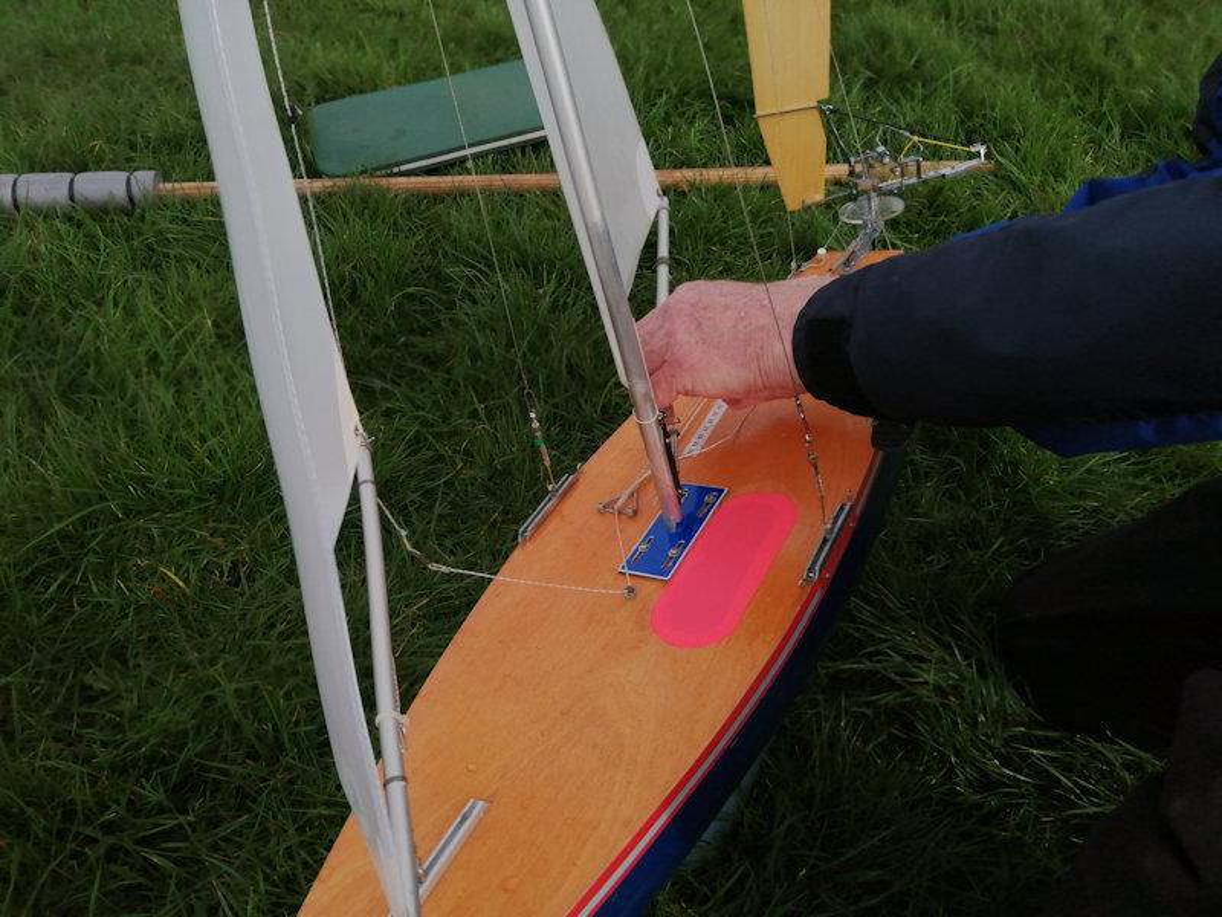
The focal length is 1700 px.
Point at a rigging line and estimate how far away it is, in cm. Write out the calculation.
Location: (491, 576)
Opposite edges: (387, 521), (631, 595)
Span in pixels = sqrt((631 - 387)^2 + (595 - 521)^2) = 255 px
True span ≈ 19.6 cm
Depth = focal length * true span / span in pixels = 1700 * 19.6 / 255 = 130.7 cm
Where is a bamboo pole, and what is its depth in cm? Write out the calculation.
Location: (536, 181)
Opposite edges: (158, 193), (982, 162)
Span in pixels = sqrt((982 - 158)^2 + (193 - 162)^2) = 825 px
True span ≈ 101.8 cm
Depth = focal length * true span / span in pixels = 1700 * 101.8 / 825 = 209.8 cm
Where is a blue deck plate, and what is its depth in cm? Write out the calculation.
Location: (677, 541)
Opposite edges: (634, 575), (717, 488)
Span in pixels = sqrt((717 - 634)^2 + (575 - 488)^2) = 120 px
True span ≈ 10.0 cm
Depth = focal length * true span / span in pixels = 1700 * 10.0 / 120 = 141.7 cm
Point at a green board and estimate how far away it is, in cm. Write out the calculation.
Location: (423, 121)
Opposite edges: (310, 145), (533, 103)
Span in pixels = sqrt((533 - 310)^2 + (145 - 103)^2) = 227 px
True span ≈ 30.5 cm
Depth = focal length * true span / span in pixels = 1700 * 30.5 / 227 = 228.4 cm
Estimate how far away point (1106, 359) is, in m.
1.105
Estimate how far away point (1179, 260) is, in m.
1.075
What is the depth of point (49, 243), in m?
2.002
